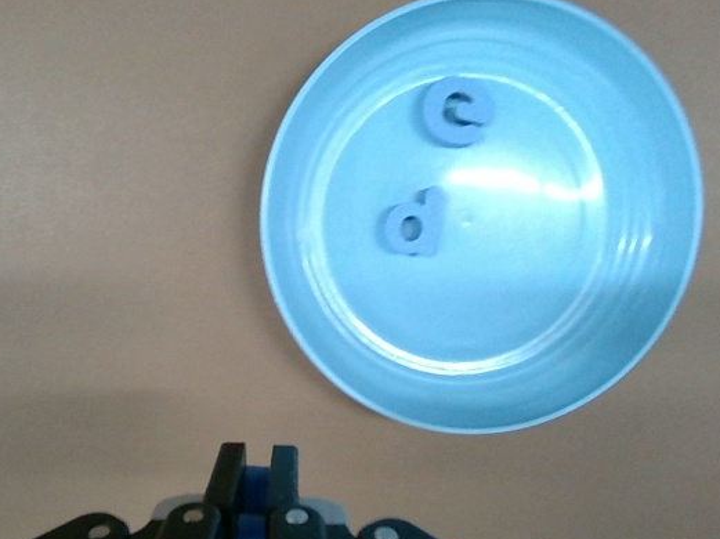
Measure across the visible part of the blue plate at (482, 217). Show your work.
True size ≈ 19.9 cm
Edge pixels: (261, 210), (701, 210)
Apparent size = 701 - 261 = 440 px
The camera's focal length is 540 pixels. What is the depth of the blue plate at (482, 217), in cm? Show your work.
Depth = focal length * true size / apparent size = 540 * 19.9 / 440 = 24.4 cm
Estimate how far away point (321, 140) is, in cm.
24.9
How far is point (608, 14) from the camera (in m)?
0.256
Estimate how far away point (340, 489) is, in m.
0.282
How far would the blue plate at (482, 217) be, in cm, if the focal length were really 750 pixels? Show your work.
Depth = focal length * true size / apparent size = 750 * 19.9 / 440 = 33.9 cm
